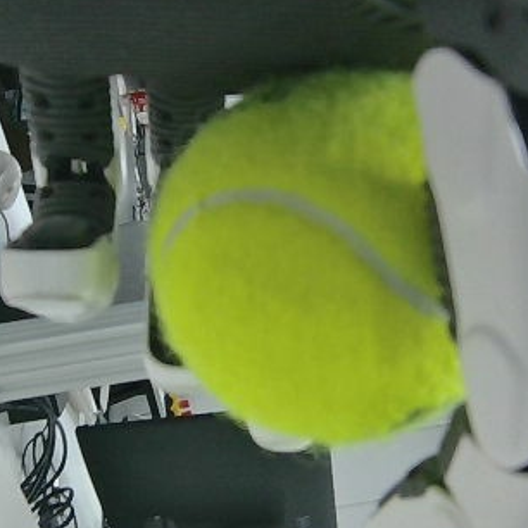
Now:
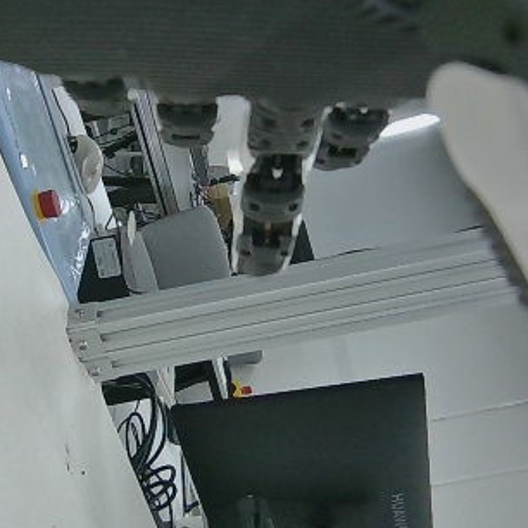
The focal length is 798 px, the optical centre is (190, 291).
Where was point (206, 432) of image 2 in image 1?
[111, 454]
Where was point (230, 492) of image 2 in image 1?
[137, 513]
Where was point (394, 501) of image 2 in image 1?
[299, 525]
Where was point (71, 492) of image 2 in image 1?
out of view
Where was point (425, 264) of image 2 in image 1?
hidden
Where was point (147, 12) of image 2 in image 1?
on the gripper
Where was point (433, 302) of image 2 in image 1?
hidden
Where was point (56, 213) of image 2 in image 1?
out of view
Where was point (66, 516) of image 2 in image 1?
out of view
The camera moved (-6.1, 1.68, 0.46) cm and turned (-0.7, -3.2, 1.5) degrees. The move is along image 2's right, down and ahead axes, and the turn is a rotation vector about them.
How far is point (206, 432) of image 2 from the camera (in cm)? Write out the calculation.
Match in image 1: (111, 454)
Lens distortion: small
Corrected for the turn = (111, 454) rotated by (0.7, 3.2, -1.5) degrees = (160, 445)
Shift in x = 160 - 206 = -46 px
Pixels from centre = 160 - 190 = -30 px
Depth = (focal length * move right - pixels from centre * move ahead) / shift = (798 * (-6.1) - (-30) * 0.46) / (-46) = (-4867.8 - (-13.8)) / (-46) = -4854 / (-46) = 105.5 cm
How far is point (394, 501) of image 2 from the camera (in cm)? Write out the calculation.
Match in image 1: (299, 525)
Lens distortion: small
Corrected for the turn = (299, 525) rotated by (0.7, 3.2, -1.5) degrees = (350, 513)
Shift in x = 350 - 394 = -44 px
Pixels from centre = 350 - 190 = 160 px
Depth = (focal length * move right - pixels from centre * move ahead) / shift = (798 * (-6.1) - 160 * 0.46) / (-44) = (-4867.8 - 73.6) / (-44) = -4941.4 / (-44) = 112.3 cm
